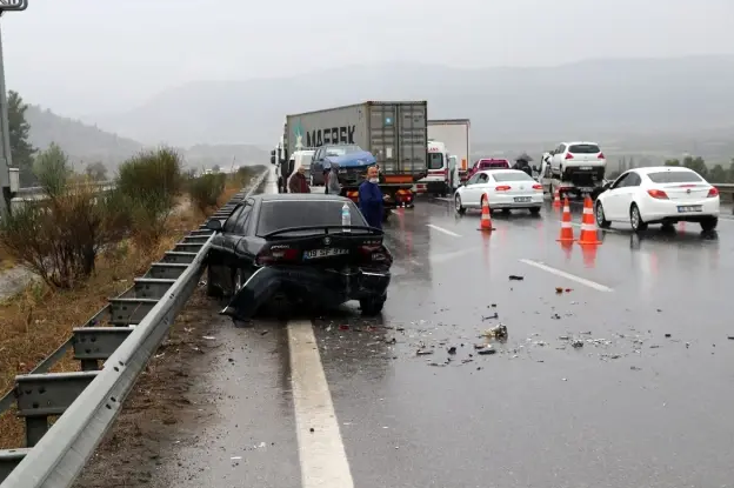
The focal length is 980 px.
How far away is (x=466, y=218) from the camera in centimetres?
2920

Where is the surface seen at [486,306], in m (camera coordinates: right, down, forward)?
(1.43, 0.75, 11.71)

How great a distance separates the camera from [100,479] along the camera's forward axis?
5.25 m

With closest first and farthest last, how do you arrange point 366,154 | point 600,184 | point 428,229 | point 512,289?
point 512,289 → point 428,229 → point 366,154 → point 600,184

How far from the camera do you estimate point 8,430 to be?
671 centimetres

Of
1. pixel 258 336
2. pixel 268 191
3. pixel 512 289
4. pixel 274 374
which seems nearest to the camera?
pixel 274 374

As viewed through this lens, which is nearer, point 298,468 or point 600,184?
point 298,468

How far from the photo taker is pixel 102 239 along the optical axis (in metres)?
15.0

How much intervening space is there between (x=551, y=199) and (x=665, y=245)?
22502 millimetres

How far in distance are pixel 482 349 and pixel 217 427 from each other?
329 centimetres

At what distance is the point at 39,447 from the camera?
12.8ft

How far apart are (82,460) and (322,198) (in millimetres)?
7823

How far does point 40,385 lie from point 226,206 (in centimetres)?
1584

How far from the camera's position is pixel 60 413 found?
199 inches

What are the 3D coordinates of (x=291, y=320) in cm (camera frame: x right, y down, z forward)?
(-85, 86, 1095)

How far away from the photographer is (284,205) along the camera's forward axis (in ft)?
38.0

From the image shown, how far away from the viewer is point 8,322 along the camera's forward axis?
11.5 metres

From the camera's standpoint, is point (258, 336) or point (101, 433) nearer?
point (101, 433)

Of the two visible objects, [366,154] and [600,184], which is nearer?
[366,154]

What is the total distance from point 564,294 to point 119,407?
27.3 feet

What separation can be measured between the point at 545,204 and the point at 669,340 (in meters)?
28.8

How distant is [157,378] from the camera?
792cm

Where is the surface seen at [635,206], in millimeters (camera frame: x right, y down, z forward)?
(5952, -834, 21689)
